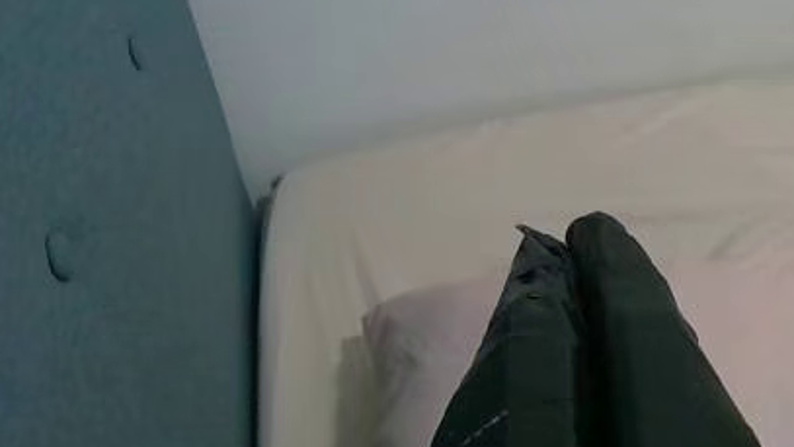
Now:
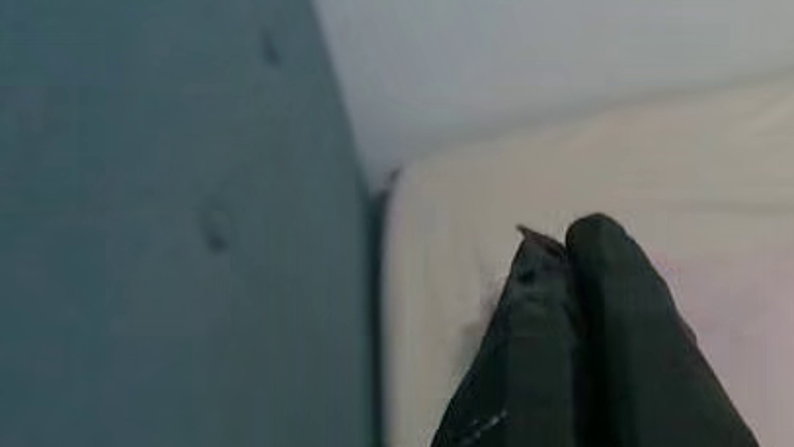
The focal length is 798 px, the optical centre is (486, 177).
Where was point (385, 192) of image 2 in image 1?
[266, 201]
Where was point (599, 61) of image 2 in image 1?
[485, 71]
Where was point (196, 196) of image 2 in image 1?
[41, 219]
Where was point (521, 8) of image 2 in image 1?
[407, 16]
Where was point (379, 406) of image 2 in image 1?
[254, 427]
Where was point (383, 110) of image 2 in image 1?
[263, 116]
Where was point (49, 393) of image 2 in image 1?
out of view
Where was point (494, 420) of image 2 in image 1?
on the gripper
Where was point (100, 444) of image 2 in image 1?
out of view
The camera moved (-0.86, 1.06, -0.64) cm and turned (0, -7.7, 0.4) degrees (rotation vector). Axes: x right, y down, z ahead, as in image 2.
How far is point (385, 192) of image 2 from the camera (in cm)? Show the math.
Match in image 1: (266, 201)
Lens distortion: small
Corrected for the turn = (266, 201) rotated by (0, 7.7, -0.4) degrees = (378, 201)
Disparity in y = 201 - 192 = 9 px, too small to triangulate
Estimated depth ≈ 91.2 cm
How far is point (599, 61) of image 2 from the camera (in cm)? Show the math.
Match in image 1: (485, 71)
Lens distortion: small
Corrected for the turn = (485, 71) rotated by (0, 7.7, -0.4) degrees = (592, 70)
Disparity in y = 70 - 61 = 9 px, too small to triangulate
Estimated depth ≈ 87.7 cm
